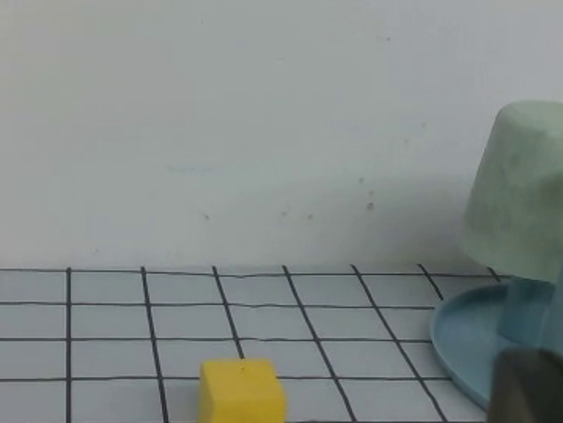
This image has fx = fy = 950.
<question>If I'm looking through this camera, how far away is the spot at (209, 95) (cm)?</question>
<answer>About 59.8 cm</answer>
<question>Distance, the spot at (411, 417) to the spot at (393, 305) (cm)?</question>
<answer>About 12.4 cm</answer>
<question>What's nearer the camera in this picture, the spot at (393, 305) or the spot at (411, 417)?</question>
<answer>The spot at (411, 417)</answer>
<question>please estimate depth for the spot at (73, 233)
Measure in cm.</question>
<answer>About 61.7 cm</answer>
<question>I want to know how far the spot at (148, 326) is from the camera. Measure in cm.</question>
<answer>About 56.7 cm</answer>
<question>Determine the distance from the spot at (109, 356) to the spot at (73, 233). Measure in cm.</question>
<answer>About 11.5 cm</answer>
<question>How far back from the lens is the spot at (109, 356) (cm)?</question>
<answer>About 53.2 cm</answer>
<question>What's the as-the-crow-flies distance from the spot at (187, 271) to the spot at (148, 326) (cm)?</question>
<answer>About 8.0 cm</answer>
